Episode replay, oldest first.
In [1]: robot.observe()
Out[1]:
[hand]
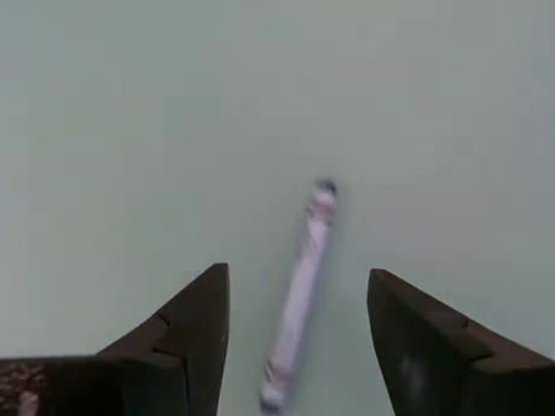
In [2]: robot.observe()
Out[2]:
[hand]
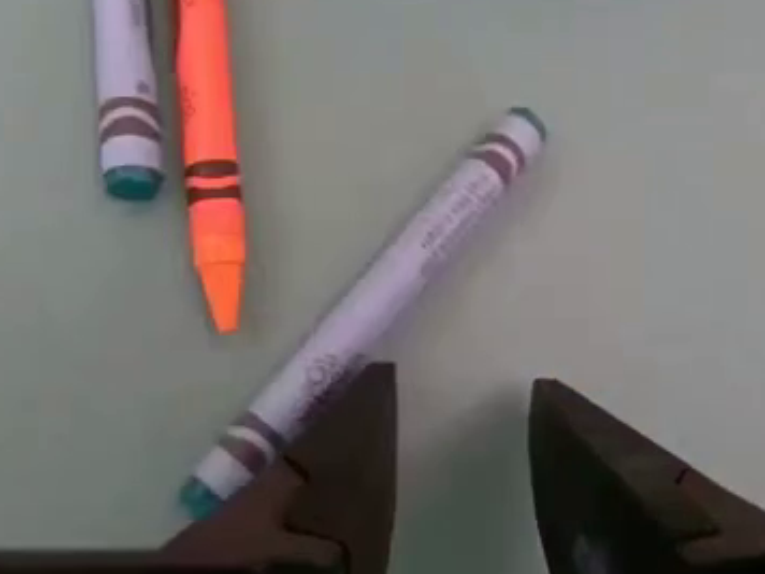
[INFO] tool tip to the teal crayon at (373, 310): 2.1 centimetres.
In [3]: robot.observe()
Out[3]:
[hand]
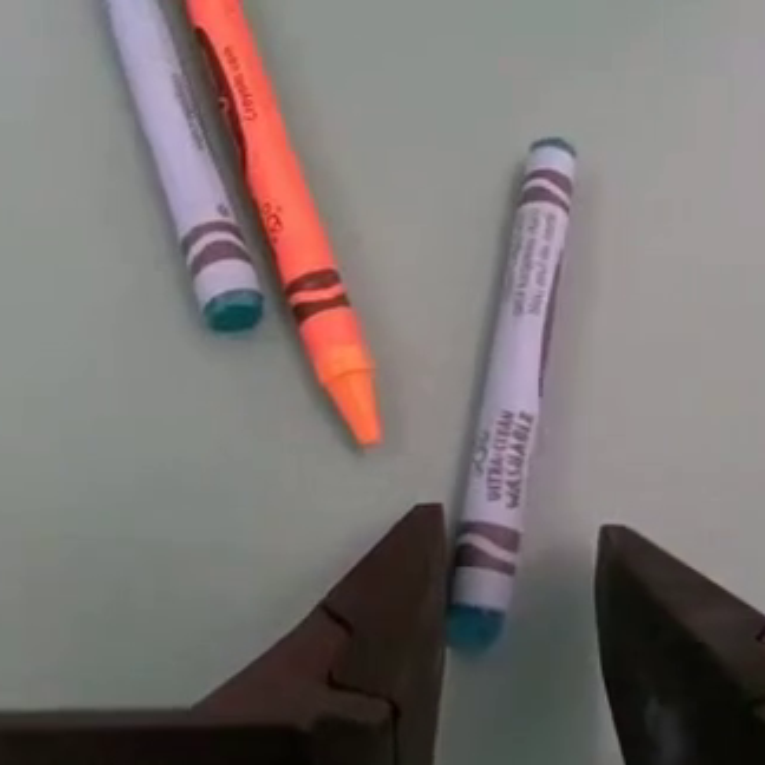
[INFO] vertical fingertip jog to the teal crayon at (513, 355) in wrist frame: Up by 2.5 centimetres.
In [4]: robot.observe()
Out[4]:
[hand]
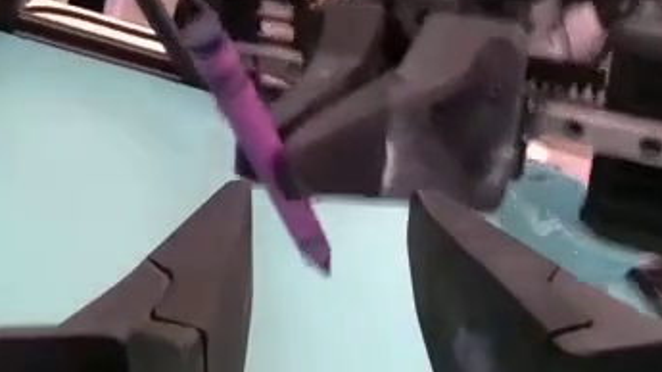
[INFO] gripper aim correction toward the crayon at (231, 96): Left by 2.1 centimetres; up by 1.1 centimetres.
